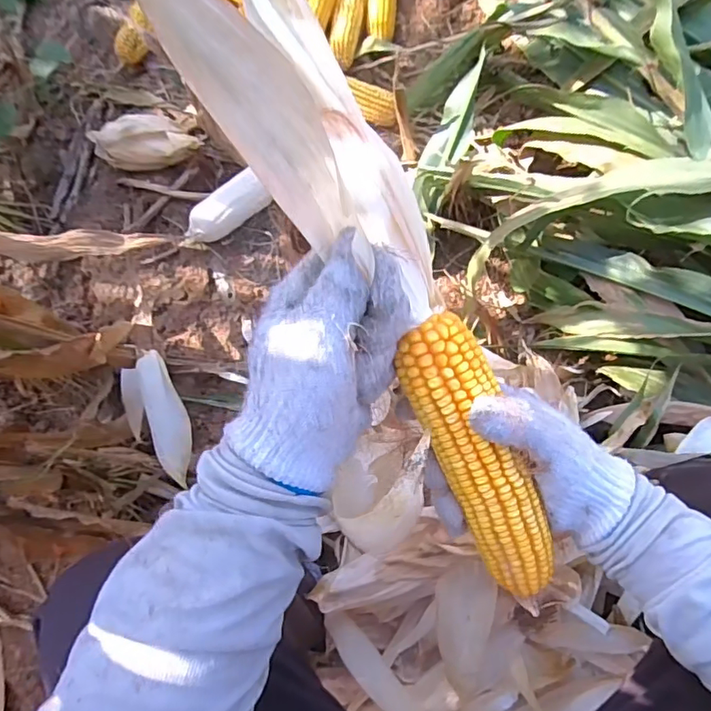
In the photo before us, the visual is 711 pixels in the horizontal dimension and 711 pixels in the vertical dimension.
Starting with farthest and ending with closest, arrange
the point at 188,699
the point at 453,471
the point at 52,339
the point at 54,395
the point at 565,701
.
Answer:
the point at 54,395 > the point at 52,339 > the point at 565,701 > the point at 453,471 > the point at 188,699

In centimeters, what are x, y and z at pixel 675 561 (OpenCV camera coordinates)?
(19.7, 12.6, 28.4)

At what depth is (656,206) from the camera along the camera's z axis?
633 millimetres

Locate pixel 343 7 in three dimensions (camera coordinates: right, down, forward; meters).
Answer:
(-0.010, -0.581, 0.973)

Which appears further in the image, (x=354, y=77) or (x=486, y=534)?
(x=354, y=77)

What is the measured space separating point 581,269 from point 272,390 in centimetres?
63.4

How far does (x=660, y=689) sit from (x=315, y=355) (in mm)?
362

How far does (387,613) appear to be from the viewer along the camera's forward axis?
26.61 inches

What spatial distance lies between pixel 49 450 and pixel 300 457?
1.784 feet

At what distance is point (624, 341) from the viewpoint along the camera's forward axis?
68.8 cm

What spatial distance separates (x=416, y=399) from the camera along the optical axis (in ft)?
1.00

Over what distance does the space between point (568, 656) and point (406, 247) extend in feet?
1.99

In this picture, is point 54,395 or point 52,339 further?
point 54,395

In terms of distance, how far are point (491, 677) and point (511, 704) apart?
0.347 feet

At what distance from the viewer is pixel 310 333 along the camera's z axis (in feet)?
0.84

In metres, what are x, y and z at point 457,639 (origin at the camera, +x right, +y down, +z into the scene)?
(0.123, 0.342, 0.578)

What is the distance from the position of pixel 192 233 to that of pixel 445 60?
0.49m

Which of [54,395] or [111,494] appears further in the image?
[54,395]

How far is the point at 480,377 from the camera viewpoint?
11.84 inches

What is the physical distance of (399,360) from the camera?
306 millimetres

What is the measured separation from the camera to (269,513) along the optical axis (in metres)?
0.27

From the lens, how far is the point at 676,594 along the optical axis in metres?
0.28

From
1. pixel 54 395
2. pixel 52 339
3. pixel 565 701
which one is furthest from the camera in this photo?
pixel 54 395
